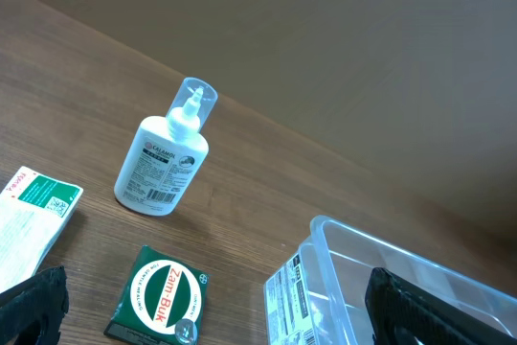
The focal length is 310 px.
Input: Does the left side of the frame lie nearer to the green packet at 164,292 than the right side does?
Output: Yes
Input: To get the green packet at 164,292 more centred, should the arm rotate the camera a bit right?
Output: No
